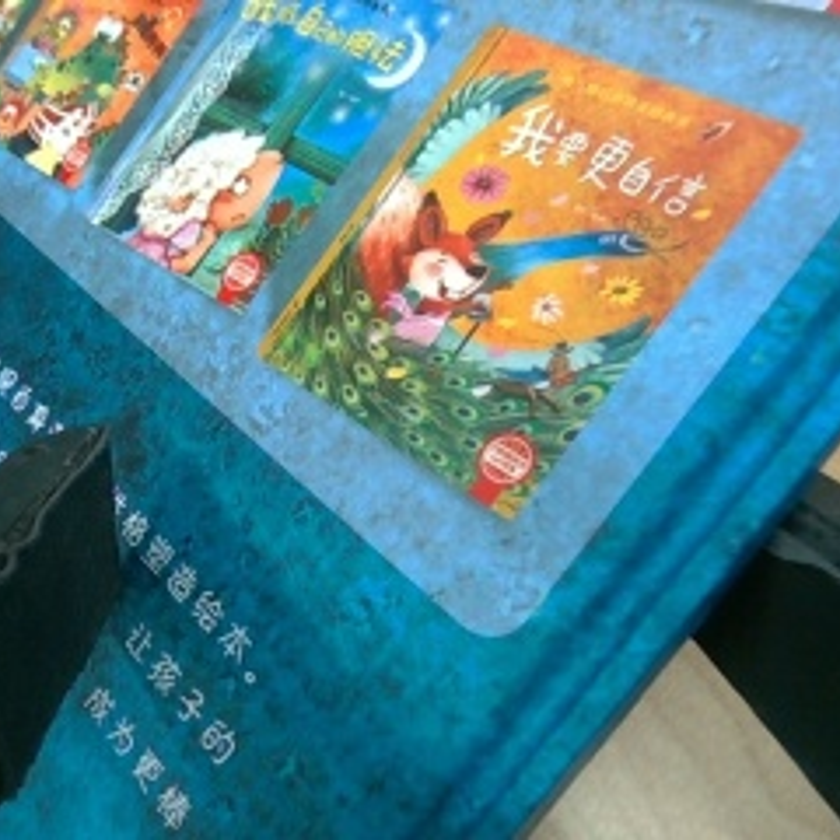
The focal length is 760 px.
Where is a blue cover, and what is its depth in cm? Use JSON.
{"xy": [383, 652], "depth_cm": 7.5}
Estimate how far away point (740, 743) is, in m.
0.167
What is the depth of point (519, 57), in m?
0.081
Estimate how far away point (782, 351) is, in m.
0.064
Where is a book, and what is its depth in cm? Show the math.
Position in the image: (568, 187)
Opposite edges: (384, 437), (648, 79)
Size in pixels = √((648 - 384)² + (437 - 79)²) = 445 px
Actual size ≈ 4.3 cm
Distance from the camera = focal length × actual size / size in pixels = 760 × 4.3 / 445 = 7.3 cm
